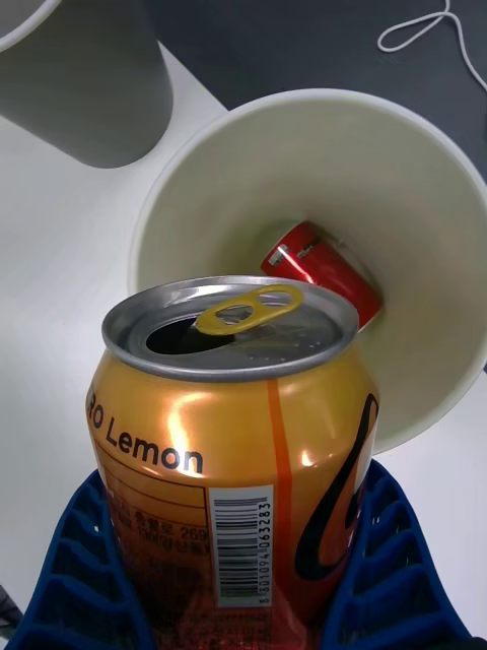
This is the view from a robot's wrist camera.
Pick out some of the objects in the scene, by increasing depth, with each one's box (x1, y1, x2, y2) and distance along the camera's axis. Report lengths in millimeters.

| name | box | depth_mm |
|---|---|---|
| white trash bin | [130, 89, 487, 451] | 272 |
| gray trash bin | [0, 0, 172, 168] | 320 |
| red soda can | [261, 221, 382, 330] | 378 |

